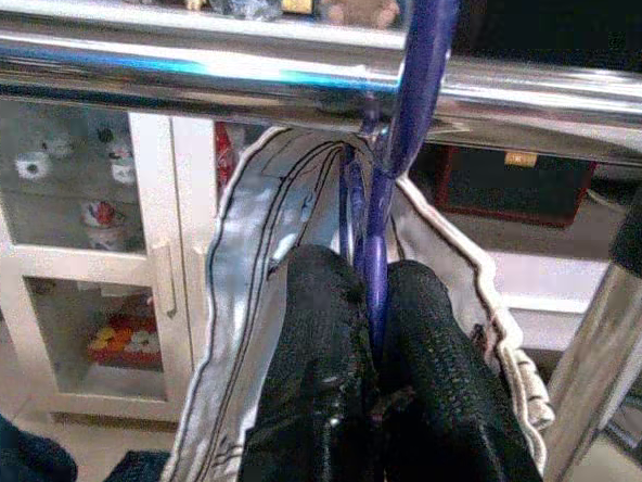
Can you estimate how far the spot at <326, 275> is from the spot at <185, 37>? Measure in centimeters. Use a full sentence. Going straight from the spot at <185, 37> to the spot at <326, 275> covers 6.9 cm.
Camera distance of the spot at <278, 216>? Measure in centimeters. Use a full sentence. The distance from the camera to the spot at <278, 216> is 15.9 cm.
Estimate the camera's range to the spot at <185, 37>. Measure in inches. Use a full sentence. The spot at <185, 37> is at a depth of 4.1 in.
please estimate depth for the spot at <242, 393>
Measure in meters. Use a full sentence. Relative to the camera, the spot at <242, 393> sits at a depth of 0.161 m.
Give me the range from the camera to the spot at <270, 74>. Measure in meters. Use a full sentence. The z-distance from the camera to the spot at <270, 74> is 0.104 m.
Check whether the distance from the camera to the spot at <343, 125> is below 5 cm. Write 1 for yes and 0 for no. 0
